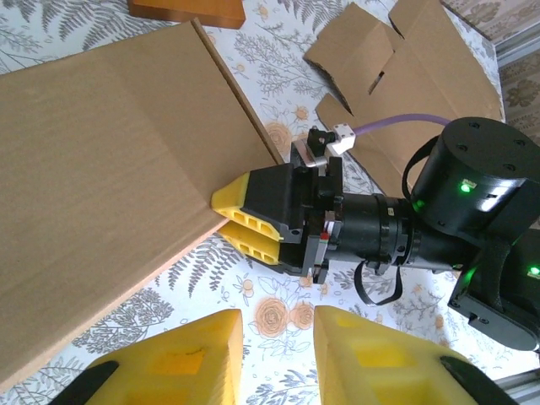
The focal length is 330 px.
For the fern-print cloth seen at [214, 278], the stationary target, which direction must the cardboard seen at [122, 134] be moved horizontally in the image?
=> right
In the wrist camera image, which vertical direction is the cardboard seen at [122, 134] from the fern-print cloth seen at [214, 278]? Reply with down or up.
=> up
